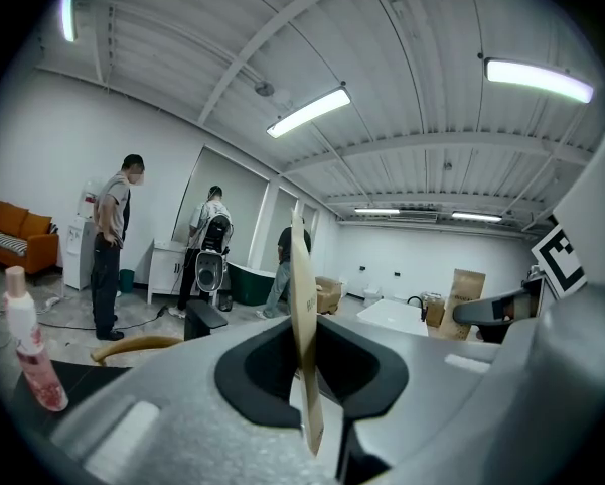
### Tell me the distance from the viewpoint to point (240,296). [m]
2.495 m

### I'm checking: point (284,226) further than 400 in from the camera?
no

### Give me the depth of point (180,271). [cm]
174.4 cm

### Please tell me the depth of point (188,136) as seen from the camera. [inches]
76.0 in

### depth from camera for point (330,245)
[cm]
531.0 cm

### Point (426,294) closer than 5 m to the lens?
yes

